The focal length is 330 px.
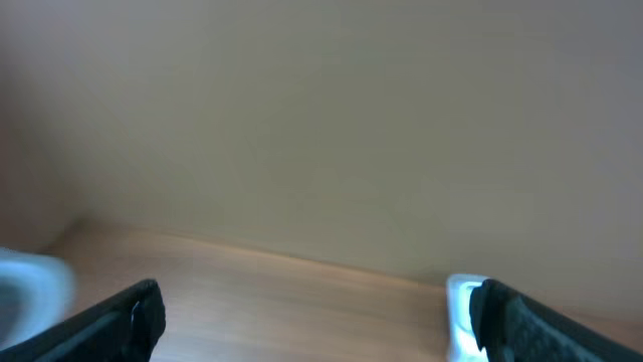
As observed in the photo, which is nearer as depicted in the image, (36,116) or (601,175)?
(601,175)

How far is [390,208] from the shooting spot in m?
0.540

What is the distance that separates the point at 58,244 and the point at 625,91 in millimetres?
997

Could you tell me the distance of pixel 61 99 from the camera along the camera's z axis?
1.612 feet

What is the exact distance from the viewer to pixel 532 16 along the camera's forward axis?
0.337 m

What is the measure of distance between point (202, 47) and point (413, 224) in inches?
16.42

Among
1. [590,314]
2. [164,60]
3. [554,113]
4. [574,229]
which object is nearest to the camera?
[554,113]

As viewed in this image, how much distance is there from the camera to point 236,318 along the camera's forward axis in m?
0.573

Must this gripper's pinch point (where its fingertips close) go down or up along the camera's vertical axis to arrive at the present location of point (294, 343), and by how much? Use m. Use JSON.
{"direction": "down", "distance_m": 0.235}

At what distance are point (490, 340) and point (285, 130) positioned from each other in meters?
0.415

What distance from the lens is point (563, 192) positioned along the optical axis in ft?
1.543

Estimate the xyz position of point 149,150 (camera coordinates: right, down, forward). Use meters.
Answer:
(-0.286, -0.051, 0.536)

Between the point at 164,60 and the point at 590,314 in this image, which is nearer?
the point at 164,60

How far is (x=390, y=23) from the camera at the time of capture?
1.189 feet

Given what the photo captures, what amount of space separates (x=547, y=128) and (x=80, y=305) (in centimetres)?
80.1

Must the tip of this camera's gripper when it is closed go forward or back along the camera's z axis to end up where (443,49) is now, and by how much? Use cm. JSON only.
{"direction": "forward", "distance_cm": 27.6}

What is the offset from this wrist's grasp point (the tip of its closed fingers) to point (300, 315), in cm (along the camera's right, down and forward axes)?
(-3.7, 20.4, 48.3)

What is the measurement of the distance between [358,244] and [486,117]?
31.1 cm

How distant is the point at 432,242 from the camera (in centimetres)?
57.5

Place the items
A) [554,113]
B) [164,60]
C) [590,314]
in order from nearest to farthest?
1. [554,113]
2. [164,60]
3. [590,314]

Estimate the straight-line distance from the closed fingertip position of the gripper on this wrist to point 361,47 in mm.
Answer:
349

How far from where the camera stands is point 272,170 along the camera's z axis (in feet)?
1.722

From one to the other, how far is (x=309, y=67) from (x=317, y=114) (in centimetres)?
6.5

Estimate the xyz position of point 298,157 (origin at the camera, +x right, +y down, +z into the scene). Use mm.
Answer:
(-36, -37, 501)

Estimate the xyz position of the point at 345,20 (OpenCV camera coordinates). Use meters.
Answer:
(0.026, -0.182, 0.368)

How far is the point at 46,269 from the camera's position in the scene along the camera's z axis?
0.360 meters
